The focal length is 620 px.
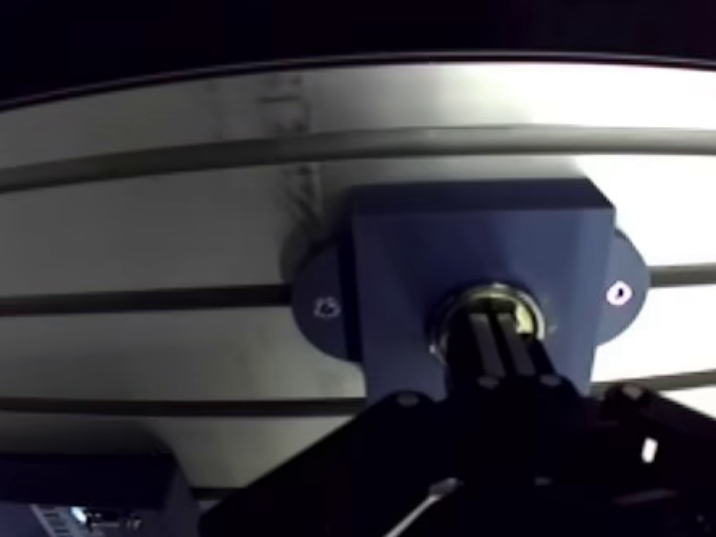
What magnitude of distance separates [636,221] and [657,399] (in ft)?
0.277

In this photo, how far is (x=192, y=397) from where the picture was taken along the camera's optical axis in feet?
0.752

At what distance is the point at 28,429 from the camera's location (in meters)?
0.244

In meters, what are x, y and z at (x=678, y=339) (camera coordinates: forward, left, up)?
(0.213, -0.122, -0.027)

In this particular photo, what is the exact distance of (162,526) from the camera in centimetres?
22.4

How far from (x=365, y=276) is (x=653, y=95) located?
105 mm

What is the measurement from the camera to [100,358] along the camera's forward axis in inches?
8.74

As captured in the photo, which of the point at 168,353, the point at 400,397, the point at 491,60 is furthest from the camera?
the point at 168,353

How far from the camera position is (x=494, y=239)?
16.8 cm

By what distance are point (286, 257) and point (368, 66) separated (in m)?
0.067

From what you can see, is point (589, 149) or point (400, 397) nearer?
point (400, 397)

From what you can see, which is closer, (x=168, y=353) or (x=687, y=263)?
(x=687, y=263)

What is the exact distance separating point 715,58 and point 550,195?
2.96 inches

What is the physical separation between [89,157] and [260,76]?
66 mm

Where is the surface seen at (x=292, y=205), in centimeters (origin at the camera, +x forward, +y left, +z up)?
(19.1, 2.0, 2.0)

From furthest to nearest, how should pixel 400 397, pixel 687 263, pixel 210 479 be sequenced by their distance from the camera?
pixel 210 479
pixel 687 263
pixel 400 397

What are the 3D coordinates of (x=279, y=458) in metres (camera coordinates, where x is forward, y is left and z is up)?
(0.244, 0.032, -0.078)

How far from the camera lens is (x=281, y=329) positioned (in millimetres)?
214

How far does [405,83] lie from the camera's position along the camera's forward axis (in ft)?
0.567

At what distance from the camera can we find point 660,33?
0.538ft

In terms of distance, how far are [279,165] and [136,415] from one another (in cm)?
12.4

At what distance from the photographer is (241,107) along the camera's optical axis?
0.579ft

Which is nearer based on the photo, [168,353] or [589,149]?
[589,149]
